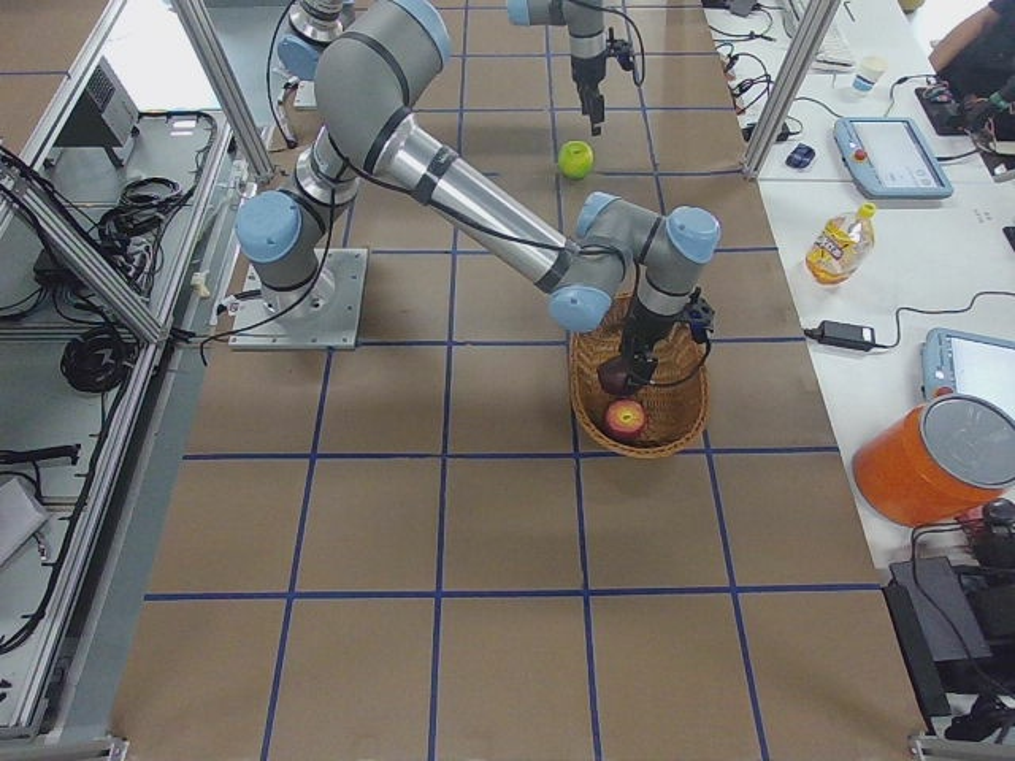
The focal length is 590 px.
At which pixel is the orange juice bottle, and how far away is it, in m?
(846, 240), 1.258 m
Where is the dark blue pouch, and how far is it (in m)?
(803, 156), 1.520 m
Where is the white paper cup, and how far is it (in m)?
(873, 68), 1.638 m
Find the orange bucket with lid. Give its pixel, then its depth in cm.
(942, 462), 91.5 cm
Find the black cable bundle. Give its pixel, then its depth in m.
(100, 359), 1.985 m
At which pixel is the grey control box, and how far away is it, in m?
(105, 114), 2.197 m
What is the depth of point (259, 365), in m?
1.152
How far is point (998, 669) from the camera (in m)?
0.892
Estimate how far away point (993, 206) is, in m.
1.454
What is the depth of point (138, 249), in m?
2.126
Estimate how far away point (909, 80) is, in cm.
171.1
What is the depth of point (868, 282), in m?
1.346
